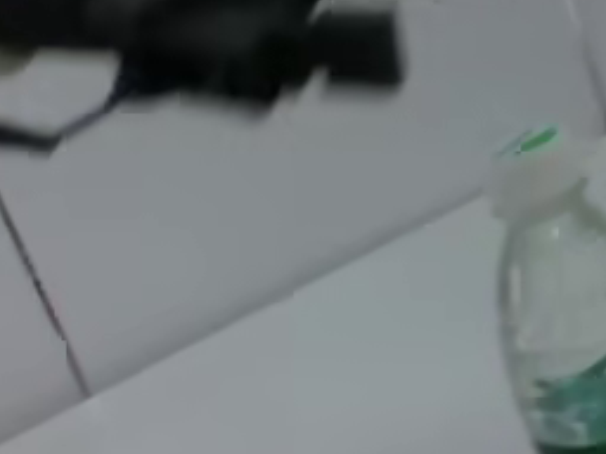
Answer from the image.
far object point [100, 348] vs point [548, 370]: point [100, 348]
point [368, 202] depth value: 97.9 cm
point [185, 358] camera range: 93.3 cm
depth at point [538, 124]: 100.5 cm
